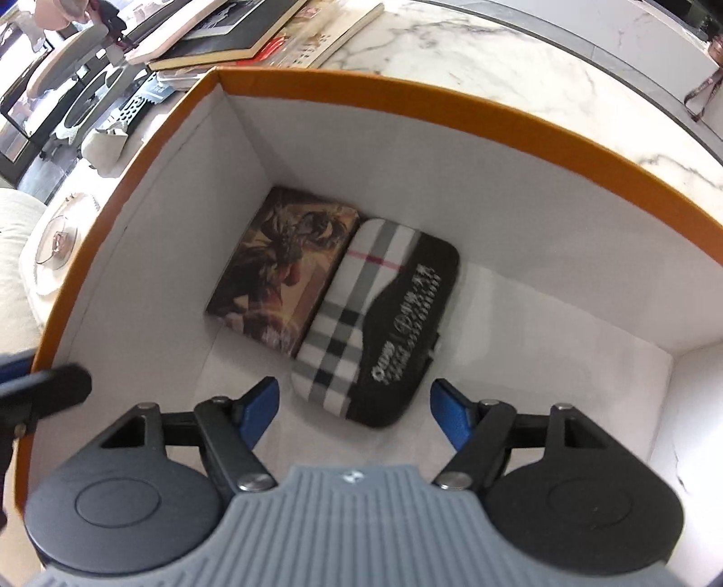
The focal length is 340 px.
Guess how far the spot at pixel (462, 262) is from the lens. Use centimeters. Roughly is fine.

18 centimeters

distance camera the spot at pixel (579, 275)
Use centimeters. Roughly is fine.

14 centimeters

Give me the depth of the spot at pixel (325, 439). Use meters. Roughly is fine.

0.17 meters

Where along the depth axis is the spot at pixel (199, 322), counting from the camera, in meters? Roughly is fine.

0.17 meters

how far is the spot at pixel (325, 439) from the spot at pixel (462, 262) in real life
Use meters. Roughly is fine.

0.12 meters

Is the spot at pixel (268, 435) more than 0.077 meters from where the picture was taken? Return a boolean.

true

